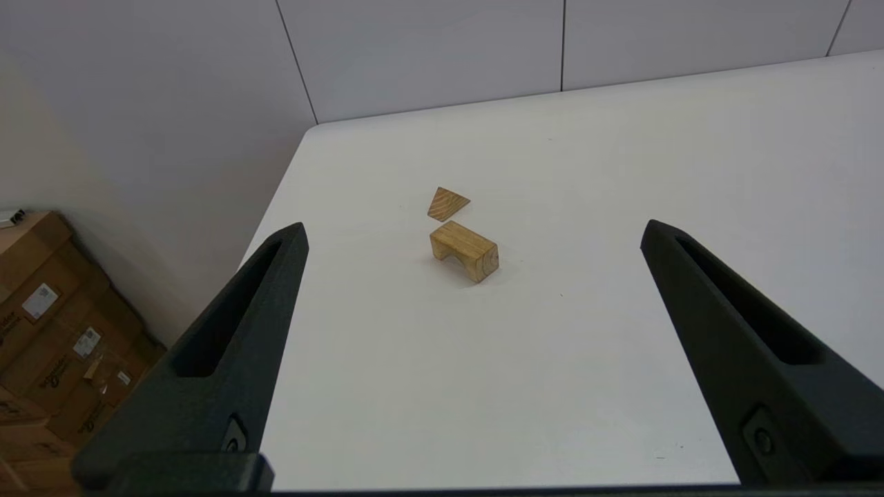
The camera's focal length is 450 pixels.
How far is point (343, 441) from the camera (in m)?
0.308
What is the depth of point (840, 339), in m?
0.321
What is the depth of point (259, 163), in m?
0.768
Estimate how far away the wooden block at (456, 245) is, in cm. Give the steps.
Real span ~ 6.8 cm
Endpoints: (434, 231), (496, 269)
Span in the image = sqrt((496 - 434)**2 + (269 - 231)**2) = 73 px
Distance from the camera = focal length * real span / span in the image = 450 * 6.8 / 73 = 41.9 cm
